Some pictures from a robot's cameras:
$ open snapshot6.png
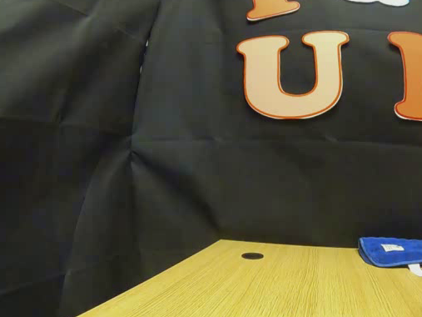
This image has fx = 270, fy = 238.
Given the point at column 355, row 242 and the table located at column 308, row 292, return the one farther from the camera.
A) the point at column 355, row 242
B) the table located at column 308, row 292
A) the point at column 355, row 242
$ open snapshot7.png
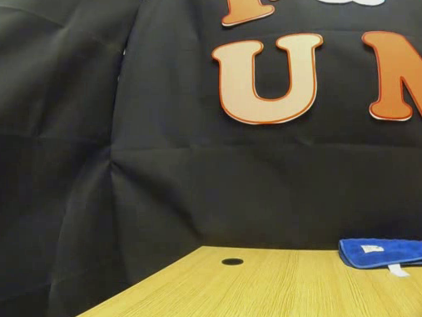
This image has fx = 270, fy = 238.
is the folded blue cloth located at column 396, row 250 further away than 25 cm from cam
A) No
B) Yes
B) Yes
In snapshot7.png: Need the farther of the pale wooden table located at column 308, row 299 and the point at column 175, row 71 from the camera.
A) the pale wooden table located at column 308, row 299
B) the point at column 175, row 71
B) the point at column 175, row 71
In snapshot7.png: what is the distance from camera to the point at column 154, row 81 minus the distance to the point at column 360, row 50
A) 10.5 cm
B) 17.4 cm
B) 17.4 cm
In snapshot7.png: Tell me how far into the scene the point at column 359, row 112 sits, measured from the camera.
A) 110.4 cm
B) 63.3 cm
B) 63.3 cm
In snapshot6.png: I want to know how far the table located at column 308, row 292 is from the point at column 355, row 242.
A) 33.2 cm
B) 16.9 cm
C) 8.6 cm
A) 33.2 cm
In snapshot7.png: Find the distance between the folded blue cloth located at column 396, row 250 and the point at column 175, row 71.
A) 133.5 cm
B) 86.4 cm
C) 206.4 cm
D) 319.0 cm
B) 86.4 cm
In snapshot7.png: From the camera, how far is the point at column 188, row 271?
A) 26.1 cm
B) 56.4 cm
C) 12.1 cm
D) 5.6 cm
B) 56.4 cm
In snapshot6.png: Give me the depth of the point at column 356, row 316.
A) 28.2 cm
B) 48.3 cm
A) 28.2 cm
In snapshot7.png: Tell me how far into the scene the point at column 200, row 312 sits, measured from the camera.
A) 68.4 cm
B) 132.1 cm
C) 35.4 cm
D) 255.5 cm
C) 35.4 cm
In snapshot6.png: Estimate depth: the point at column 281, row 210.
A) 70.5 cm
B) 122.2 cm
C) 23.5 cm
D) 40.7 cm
A) 70.5 cm
